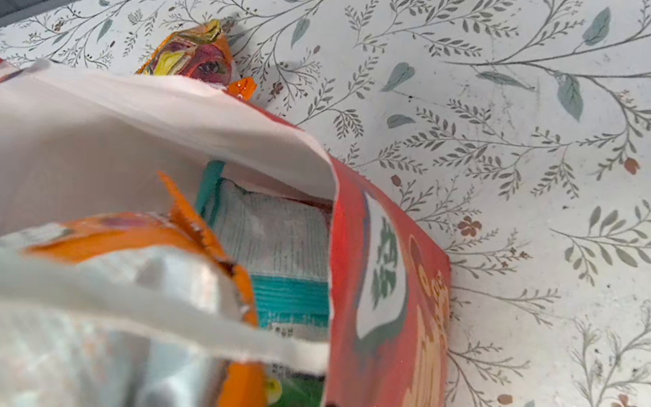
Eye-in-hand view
Query: I'd like the distance from the camera to the point at <635, 379>.
Result: about 29 cm
Query: I'd like the distance from the camera to the point at <561, 290>.
Result: about 32 cm
Query: I'd like the distance from the camera to the point at <532, 286>.
Result: about 32 cm
Query: I'd like the distance from the camera to the point at <357, 156>.
Result: about 40 cm
Query: I'd like the distance from the camera to the point at <511, 307>.
Result: about 32 cm
Query: I'd like the distance from the camera to the point at <571, 177>.
Result: about 33 cm
